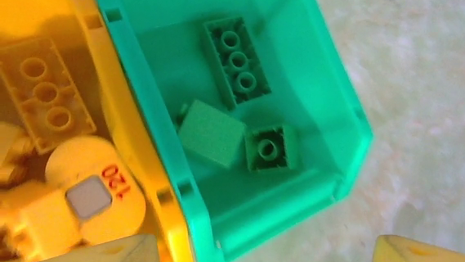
(1) fingertips to the green brick @ x=209, y=133, forward component along the tool axis only? Tell me briefly.
Solution: About 4 in.
(2) So is the green brick @ x=209, y=133 left of the fingers, or right of them? Tell me briefly.
Solution: Confirmed: left.
